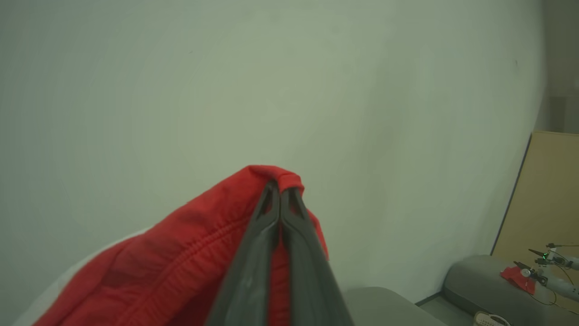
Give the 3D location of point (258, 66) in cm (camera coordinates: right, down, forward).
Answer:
(-6.0, -20.2, 40.2)

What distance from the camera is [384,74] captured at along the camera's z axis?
54.9 cm

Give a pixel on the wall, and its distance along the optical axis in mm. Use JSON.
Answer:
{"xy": [181, 91], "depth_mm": 358}

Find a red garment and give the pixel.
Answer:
(181,254)

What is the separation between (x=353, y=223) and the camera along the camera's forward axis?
2.135 feet

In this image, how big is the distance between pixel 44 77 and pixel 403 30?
68.8 centimetres

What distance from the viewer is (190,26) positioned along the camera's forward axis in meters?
0.334

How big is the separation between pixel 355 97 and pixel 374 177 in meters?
0.238

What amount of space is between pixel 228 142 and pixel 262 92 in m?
0.114

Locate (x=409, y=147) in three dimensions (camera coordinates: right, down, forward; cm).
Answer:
(35.8, -9.7, 68.1)

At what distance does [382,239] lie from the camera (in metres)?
0.736

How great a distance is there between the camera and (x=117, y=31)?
0.296 metres

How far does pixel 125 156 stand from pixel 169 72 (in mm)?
148

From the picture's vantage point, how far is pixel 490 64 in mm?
769

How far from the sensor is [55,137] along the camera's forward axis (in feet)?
0.970

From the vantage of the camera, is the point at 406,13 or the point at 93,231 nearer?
the point at 93,231

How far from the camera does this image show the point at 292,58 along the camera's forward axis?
1.398 feet

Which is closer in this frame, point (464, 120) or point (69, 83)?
point (69, 83)

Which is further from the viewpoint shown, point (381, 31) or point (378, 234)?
point (378, 234)
